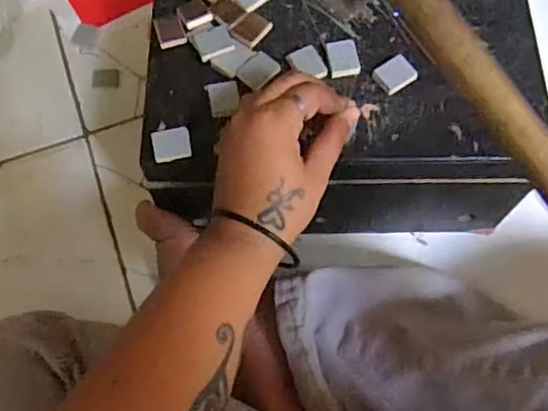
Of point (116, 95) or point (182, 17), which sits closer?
point (182, 17)

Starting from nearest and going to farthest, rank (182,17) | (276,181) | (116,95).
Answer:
(276,181) → (182,17) → (116,95)

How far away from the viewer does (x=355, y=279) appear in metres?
0.435

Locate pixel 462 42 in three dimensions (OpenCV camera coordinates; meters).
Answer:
(0.074, -0.064, 0.237)

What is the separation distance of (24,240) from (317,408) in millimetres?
299

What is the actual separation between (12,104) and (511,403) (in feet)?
1.607

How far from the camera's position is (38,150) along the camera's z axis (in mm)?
552

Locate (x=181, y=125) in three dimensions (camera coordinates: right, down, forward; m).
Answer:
(-0.063, -0.055, 0.405)

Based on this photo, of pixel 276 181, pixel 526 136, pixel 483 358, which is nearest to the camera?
pixel 526 136

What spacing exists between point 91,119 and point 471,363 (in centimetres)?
39.3

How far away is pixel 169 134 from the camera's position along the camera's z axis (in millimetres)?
399

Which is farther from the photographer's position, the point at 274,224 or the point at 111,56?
the point at 111,56

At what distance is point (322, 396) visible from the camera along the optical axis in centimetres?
39.6

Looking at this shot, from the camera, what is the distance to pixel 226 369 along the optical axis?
292mm

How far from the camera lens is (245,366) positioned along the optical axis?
413 mm

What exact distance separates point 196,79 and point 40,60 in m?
0.247

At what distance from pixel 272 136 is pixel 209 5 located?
0.519 ft

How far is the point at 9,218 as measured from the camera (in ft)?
1.743

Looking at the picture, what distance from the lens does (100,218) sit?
52.6cm

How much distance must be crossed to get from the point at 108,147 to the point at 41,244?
10.7 centimetres

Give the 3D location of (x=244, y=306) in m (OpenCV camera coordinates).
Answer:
(-0.016, 0.053, 0.314)

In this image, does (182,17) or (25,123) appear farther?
(25,123)

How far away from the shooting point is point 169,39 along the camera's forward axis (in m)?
0.429
